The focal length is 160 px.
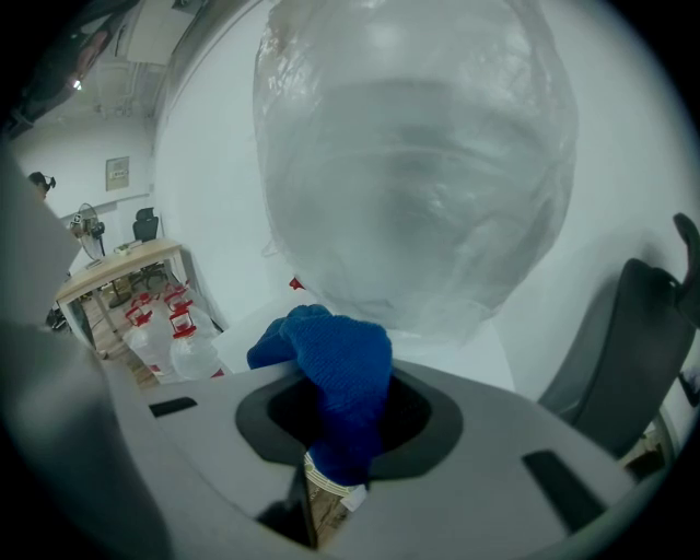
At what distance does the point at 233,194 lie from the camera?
468mm

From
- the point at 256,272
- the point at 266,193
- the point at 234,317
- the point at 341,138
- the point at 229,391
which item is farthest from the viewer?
the point at 234,317

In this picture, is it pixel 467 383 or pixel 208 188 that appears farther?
pixel 208 188

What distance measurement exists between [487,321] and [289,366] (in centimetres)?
34.7

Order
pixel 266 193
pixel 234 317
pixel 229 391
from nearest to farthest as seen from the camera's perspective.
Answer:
pixel 229 391, pixel 266 193, pixel 234 317

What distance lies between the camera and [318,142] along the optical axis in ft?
0.903

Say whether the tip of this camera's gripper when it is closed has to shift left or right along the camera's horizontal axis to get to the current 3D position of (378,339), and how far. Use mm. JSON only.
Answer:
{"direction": "right", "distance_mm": 22}

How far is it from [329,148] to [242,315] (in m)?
0.790

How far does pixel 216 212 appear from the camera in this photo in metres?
0.567

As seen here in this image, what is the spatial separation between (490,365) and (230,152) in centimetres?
98.1

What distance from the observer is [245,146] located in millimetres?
379

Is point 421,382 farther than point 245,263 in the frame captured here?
No

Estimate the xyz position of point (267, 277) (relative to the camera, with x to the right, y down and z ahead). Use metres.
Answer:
(-0.266, 0.002, 0.493)

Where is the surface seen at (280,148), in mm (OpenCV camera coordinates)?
(-166, -302, 314)

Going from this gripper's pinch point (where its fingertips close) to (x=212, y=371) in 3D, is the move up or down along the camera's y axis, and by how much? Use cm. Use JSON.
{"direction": "down", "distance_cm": 40.5}

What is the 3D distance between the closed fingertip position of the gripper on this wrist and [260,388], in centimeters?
5.7

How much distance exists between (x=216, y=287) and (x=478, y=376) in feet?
3.968

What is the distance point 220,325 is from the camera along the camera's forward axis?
40.85 inches

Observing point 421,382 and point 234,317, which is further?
point 234,317

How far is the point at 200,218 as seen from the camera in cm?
67.6

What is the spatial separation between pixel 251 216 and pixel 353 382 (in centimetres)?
54.4

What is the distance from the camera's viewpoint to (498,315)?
0.247 metres

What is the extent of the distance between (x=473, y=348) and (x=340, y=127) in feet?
1.690

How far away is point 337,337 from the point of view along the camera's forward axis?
7.9 centimetres

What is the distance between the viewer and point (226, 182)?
47.1cm

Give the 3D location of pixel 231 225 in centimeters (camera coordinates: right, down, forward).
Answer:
(-44.9, -19.0, 52.7)

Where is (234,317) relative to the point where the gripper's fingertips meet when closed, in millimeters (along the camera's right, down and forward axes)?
(-631, 174, 677)
